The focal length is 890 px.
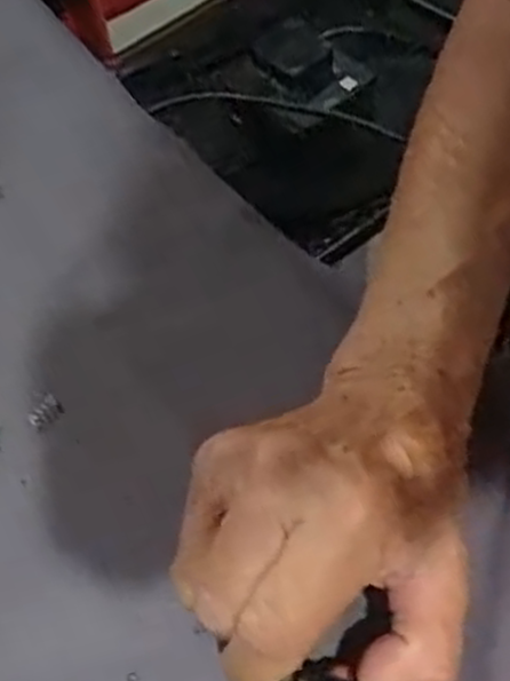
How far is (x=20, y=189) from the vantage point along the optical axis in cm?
40.0

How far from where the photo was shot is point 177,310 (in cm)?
36.2

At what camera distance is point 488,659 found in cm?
26.9

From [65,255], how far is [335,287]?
0.361 ft

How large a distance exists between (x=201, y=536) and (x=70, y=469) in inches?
3.40

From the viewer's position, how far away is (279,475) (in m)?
0.236

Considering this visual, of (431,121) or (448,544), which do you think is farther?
(431,121)

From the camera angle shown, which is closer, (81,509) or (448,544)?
(448,544)

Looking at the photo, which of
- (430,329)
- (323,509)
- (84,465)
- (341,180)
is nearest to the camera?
(323,509)

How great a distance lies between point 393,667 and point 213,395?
138mm

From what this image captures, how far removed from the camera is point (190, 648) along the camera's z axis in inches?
11.07

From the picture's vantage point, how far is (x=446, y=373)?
0.288 metres

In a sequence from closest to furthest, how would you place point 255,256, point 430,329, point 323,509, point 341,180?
point 323,509 < point 430,329 < point 255,256 < point 341,180

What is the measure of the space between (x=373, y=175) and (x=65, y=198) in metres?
0.251

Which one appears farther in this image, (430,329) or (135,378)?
(135,378)

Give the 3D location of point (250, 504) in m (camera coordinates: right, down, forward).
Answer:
(-0.001, 0.045, 0.241)

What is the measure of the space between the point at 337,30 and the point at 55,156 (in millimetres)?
292

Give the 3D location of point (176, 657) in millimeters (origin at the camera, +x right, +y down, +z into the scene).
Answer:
(-26, 103, 280)

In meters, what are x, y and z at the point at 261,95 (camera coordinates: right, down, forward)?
(0.006, -0.153, 0.604)

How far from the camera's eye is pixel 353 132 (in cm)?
58.9

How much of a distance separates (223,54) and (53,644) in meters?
0.444

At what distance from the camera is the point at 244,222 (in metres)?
0.391

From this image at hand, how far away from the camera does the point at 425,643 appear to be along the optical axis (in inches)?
9.21
